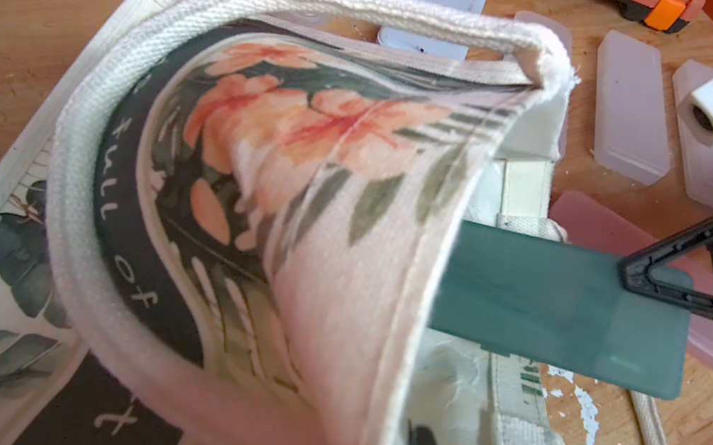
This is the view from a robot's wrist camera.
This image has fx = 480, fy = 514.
What's the distance to the spot at pixel column 449, row 137 from the camera position? (Unit: millimeters) Just the number.
109
Identify whichever of the spot at pixel column 290, row 76 and the spot at pixel column 130, row 120 lies farther from the camera.
spot at pixel column 130, row 120
Kindly provide the distance between the spot at pixel column 408, row 359 and the spot at pixel column 290, row 76. (Unit: millimeters) Just the number.
99
does the spot at pixel column 69, row 233 sit further than 90 mm away from the lens
(Y/N)
Y
Determine the additional camera distance of the spot at pixel column 191, row 2 over the spot at pixel column 408, row 359. (Unit: millimeters) Just the number.
85
I need the actual distance from the spot at pixel column 449, row 137 to the spot at pixel column 69, row 233, not the on-screen one. (Unit: millimeters) Just the number.
138
Please tell me the depth of the spot at pixel column 604, row 370 as seen from the camera. (Unit: millimeters) Just the number.
262
Estimate the true distance between the spot at pixel column 191, row 2 and the spot at pixel column 604, row 370. (Unit: millimeters) Just the number.
263
